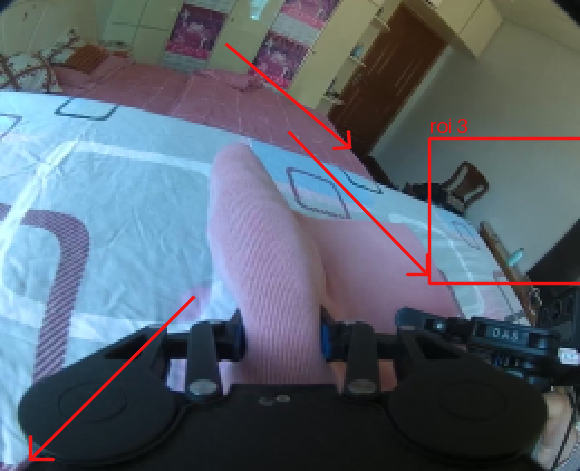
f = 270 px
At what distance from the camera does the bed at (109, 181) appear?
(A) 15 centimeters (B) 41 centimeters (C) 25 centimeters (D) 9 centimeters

(C) 25 centimeters

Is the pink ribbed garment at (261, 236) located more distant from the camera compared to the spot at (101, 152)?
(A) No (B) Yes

(A) No

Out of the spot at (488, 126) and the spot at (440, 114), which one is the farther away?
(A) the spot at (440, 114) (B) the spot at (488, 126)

(A) the spot at (440, 114)

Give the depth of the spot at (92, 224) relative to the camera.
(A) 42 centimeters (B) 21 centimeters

(B) 21 centimeters

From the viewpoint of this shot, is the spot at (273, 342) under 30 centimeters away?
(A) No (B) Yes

(B) Yes

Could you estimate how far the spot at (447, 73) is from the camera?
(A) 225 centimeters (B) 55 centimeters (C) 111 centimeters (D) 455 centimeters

(A) 225 centimeters

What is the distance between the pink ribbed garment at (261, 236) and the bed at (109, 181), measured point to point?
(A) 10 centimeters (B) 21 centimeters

(B) 21 centimeters

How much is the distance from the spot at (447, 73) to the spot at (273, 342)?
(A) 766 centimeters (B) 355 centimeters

(B) 355 centimeters

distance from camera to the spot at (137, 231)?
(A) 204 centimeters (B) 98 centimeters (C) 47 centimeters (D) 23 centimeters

(D) 23 centimeters

